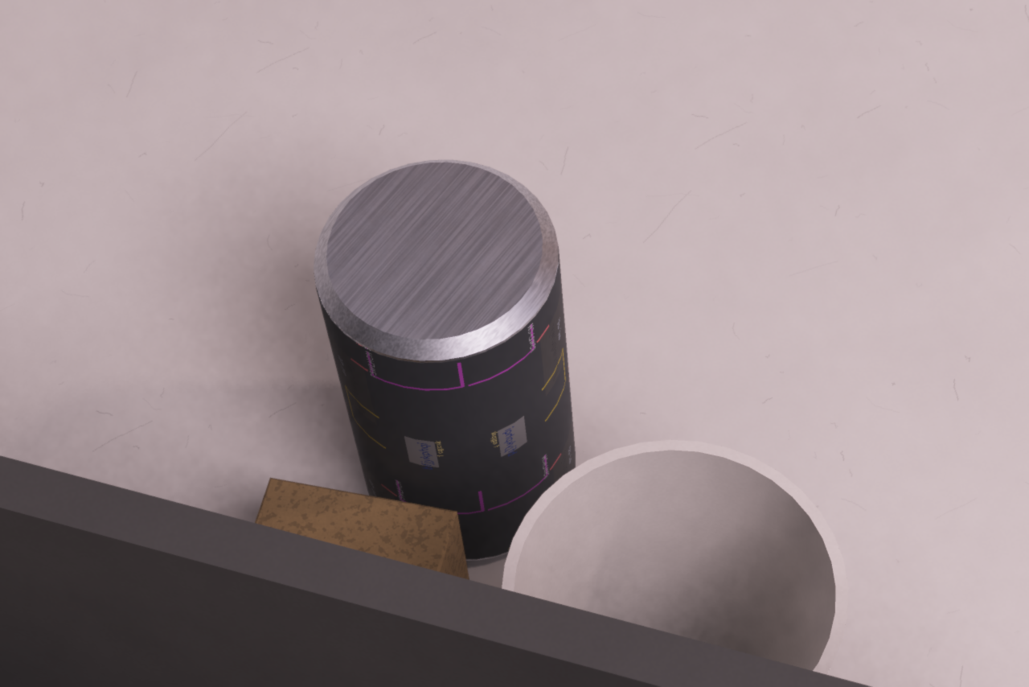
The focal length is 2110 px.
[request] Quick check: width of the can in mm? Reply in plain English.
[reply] Approximately 64 mm.
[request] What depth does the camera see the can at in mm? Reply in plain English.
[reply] 547 mm from the camera.
